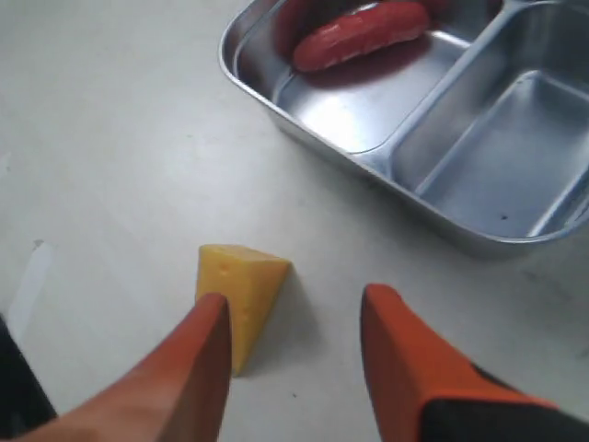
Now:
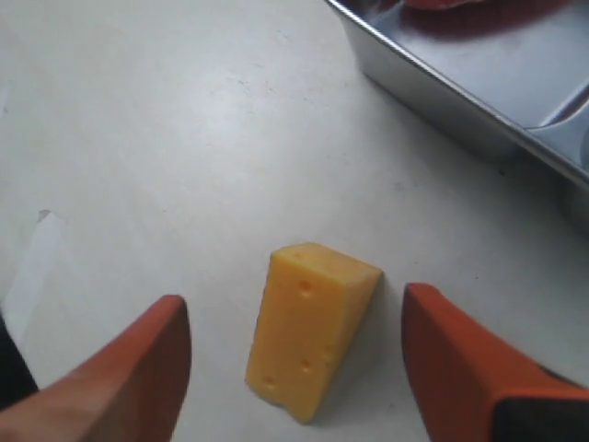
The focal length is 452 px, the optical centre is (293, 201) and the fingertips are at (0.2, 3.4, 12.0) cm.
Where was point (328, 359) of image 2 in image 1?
[245, 319]
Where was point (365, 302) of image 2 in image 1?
[277, 282]
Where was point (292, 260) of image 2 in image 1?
[215, 250]
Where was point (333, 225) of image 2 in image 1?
[255, 233]
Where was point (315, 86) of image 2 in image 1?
[243, 135]
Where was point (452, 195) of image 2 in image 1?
[336, 205]
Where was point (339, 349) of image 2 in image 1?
[254, 312]
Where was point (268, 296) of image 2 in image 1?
[200, 278]
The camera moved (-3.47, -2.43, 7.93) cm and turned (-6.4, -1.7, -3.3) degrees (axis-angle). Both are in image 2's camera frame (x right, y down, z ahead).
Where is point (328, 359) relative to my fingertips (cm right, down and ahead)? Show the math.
Same point in image 1: (245, 319)
Lens distortion: small
Without the rotation = (245, 319) rotated by (6.4, 1.7, 3.3) degrees = (254, 264)
Shift in y = 264 - 359 = -95 px
Pixels from centre = 264 - 201 = 63 px
Depth = (focal length * move down - pixels from centre * move ahead) / shift = (452 * (-2.43) - 63 * 7.93) / (-95) = (-1098.36 - 499.59) / (-95) = -1597.95 / (-95) = 16.8 cm
Right of the camera = (x - centre x) * depth / focal length = (328 - 293) * 16.8 / 452 = 1.3 cm
Down from the camera = (y - centre y) * depth / focal length = (359 - 201) * 16.8 / 452 = 5.9 cm
Offset = (right, down, depth) - fingertips = (1.3, 5.9, 16.8) - (0.2, 3.4, 12.0) = (1.1, 2.5, 4.8) cm
Between the fingers? no
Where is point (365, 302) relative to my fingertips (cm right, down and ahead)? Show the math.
Same point in image 1: (277, 282)
Lens distortion: small
Without the rotation = (277, 282) rotated by (6.4, 1.7, 3.3) degrees = (287, 230)
Shift in x = 287 - 365 = -78 px
Pixels from centre = 287 - 293 = -6 px
Depth = (focal length * move right - pixels from centre * move ahead) / shift = (452 * (-3.47) - (-6) * 7.93) / (-78) = (-1568.44 - (-47.58)) / (-78) = -1520.86 / (-78) = 19.5 cm
Right of the camera = (x - centre x) * depth / focal length = (365 - 293) * 19.5 / 452 = 3.1 cm
Down from the camera = (y - centre y) * depth / focal length = (302 - 201) * 19.5 / 452 = 4.4 cm
Offset = (right, down, depth) - fingertips = (3.1, 4.4, 19.5) - (0.2, 3.4, 12.0) = (2.9, 1.0, 7.5) cm
Between the fingers? no
